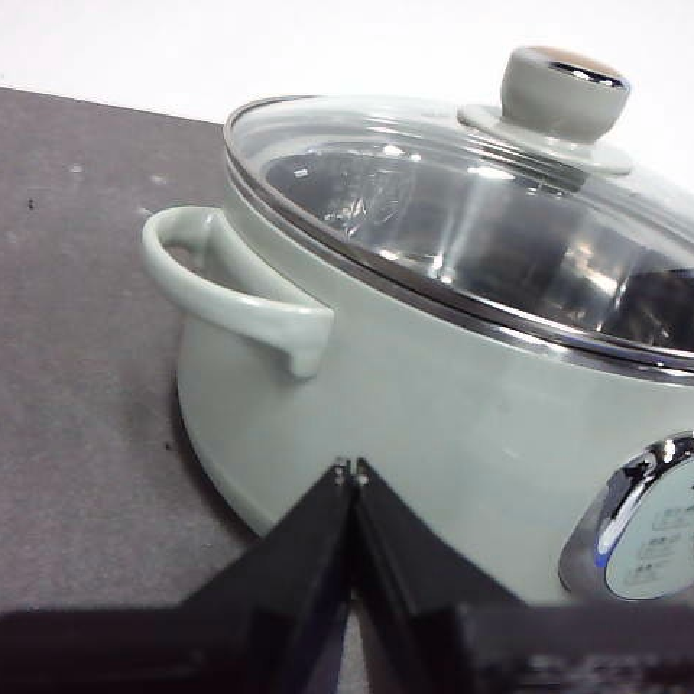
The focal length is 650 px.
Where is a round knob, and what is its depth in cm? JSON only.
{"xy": [563, 94], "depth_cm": 23.1}
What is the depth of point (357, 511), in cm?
10.8
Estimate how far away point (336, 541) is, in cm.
10.2
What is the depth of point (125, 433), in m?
0.303
